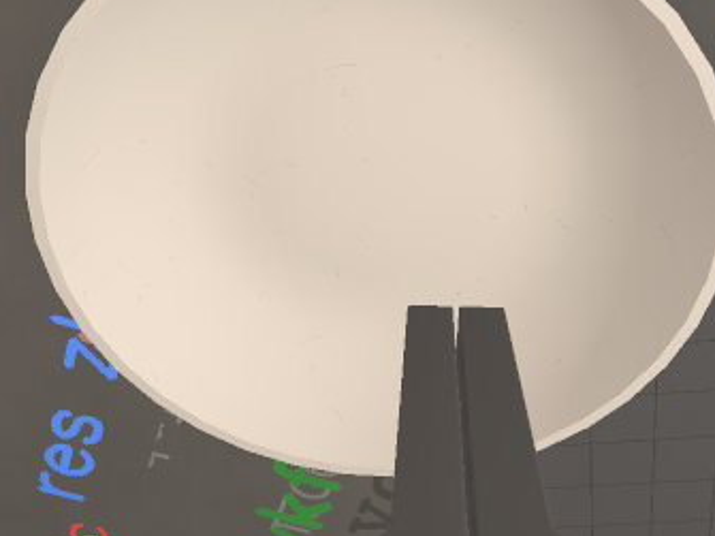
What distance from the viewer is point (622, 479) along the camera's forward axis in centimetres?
27.1

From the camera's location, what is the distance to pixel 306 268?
225 mm

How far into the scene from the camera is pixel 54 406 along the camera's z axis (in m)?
0.27

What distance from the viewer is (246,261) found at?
224mm

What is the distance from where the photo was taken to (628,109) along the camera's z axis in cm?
18.2

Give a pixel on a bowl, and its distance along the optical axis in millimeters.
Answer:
[376, 161], 204 millimeters

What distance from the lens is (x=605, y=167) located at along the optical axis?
196 mm
